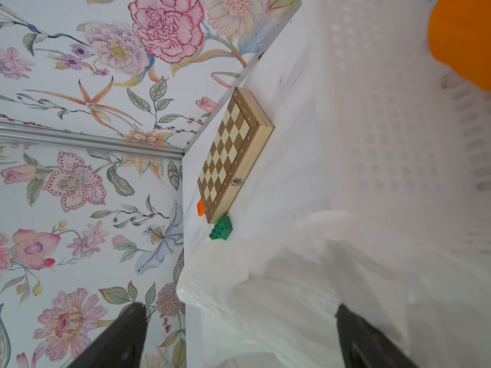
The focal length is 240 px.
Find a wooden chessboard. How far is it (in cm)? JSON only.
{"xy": [246, 127], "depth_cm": 40.0}
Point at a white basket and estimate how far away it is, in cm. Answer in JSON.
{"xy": [456, 162], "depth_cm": 17.8}
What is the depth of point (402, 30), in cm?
21.1
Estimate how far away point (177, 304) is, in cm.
73.4
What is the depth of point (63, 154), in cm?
69.0
